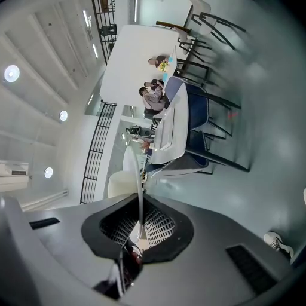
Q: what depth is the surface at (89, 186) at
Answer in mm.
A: Roughly 3694 mm
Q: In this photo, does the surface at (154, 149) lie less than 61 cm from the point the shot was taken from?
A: Nope
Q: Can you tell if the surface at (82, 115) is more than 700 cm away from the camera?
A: Nope
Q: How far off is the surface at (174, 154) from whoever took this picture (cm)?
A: Roughly 63.3 cm
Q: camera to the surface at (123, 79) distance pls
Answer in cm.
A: Roughly 284.9 cm
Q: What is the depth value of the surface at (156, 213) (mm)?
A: Roughly 76 mm
